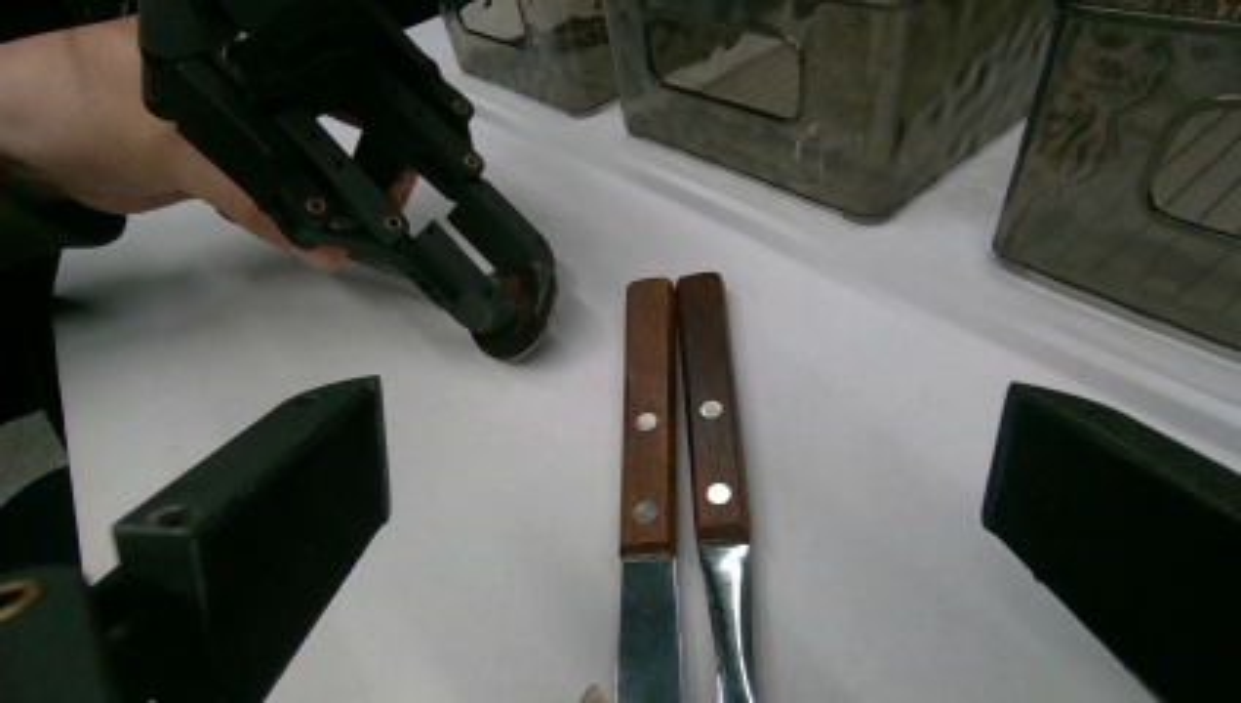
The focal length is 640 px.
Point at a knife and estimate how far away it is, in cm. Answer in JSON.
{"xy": [718, 467], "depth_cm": 15.9}
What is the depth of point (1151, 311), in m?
0.175
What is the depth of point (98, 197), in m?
0.227
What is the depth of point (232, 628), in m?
0.060
